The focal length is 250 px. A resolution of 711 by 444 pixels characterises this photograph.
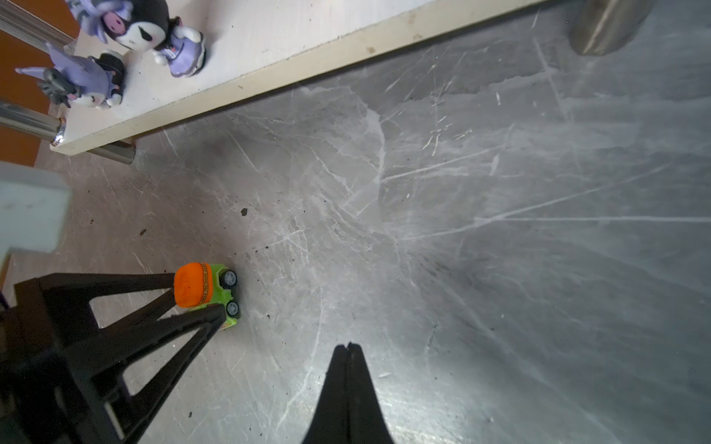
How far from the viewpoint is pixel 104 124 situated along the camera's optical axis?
22.1 centimetres

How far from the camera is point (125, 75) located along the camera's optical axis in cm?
21.9

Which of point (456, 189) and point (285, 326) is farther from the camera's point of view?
point (285, 326)

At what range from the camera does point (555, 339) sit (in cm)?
11.5

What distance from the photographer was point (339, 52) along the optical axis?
12.4 centimetres

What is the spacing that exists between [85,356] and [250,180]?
5.64 inches

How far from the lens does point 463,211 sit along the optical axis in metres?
0.141

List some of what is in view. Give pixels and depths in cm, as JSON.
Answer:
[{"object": "grey floor", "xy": [461, 230], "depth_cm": 14.0}]

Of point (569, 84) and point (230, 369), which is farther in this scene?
point (230, 369)

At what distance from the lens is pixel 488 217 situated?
0.443 ft

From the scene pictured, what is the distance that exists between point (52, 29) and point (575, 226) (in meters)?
0.966

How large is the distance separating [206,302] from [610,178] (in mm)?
246

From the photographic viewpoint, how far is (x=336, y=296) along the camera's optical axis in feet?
0.545

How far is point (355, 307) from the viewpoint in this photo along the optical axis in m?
0.159

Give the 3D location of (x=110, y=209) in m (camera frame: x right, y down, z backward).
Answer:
(-0.309, -0.007, -0.326)

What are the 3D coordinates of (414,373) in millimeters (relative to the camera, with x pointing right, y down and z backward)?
(37, 82, -138)

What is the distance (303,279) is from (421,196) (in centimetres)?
9.8

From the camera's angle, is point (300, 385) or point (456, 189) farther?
point (300, 385)
